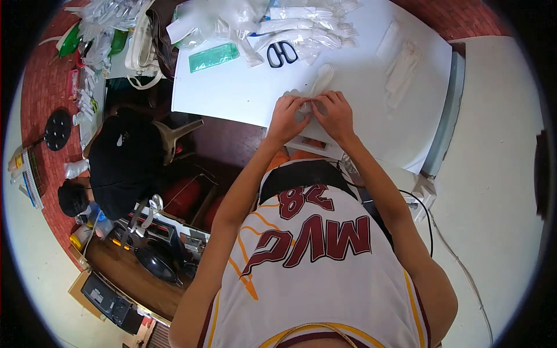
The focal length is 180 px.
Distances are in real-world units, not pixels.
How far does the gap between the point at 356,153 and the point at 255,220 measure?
11.28 inches

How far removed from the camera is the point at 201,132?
4.627ft

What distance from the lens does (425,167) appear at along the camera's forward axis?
1.714 ft

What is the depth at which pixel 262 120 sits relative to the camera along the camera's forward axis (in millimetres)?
517

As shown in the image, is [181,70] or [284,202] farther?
[181,70]

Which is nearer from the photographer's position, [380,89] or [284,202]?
[284,202]

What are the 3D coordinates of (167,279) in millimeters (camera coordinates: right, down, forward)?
(-728, 699, 873)

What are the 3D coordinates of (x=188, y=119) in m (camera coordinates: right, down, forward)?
(-0.782, -0.486, 1.391)

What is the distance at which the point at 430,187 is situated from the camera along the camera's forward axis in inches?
18.92

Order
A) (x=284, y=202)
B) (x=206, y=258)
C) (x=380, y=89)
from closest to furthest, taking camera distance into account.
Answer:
(x=206, y=258)
(x=284, y=202)
(x=380, y=89)

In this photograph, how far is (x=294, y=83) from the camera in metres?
0.454

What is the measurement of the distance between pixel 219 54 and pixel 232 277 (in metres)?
0.550

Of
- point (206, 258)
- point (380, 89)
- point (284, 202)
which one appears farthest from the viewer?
point (380, 89)

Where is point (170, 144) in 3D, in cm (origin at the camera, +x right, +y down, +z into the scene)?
(-71.2, -20.6, 104.4)

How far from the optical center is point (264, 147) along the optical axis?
1.517ft

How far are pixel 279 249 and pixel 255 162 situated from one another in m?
0.243

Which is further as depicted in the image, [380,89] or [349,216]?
[380,89]

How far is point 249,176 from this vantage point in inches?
16.70

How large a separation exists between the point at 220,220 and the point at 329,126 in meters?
0.348

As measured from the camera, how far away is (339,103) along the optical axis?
40.5cm

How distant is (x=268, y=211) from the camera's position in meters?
0.364

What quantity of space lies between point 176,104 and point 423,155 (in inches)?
35.85

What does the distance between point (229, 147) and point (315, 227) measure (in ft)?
4.318
